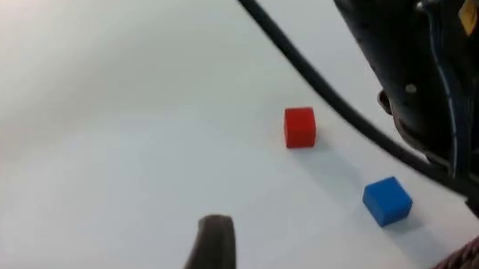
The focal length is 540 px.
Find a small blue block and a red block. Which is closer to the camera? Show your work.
Small blue block: pixel (387, 200), depth: about 48.6 cm
Red block: pixel (300, 125), depth: about 54.6 cm
Comparison: 48.6 < 54.6
Closer: small blue block
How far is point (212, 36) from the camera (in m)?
0.689
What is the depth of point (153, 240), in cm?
51.0
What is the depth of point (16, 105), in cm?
63.8
